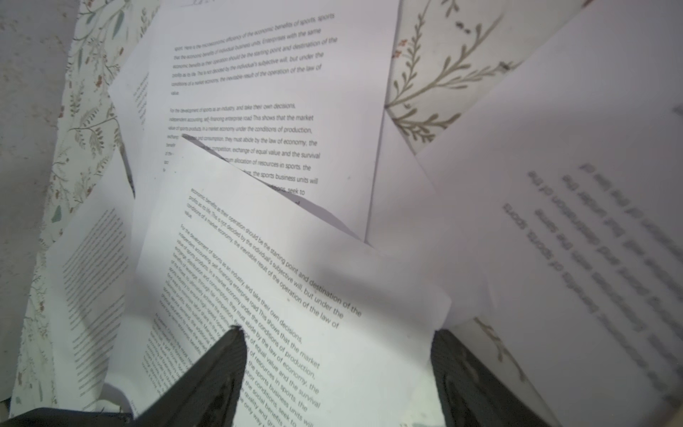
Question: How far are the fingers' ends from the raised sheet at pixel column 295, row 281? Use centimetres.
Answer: Estimated at 4 centimetres.

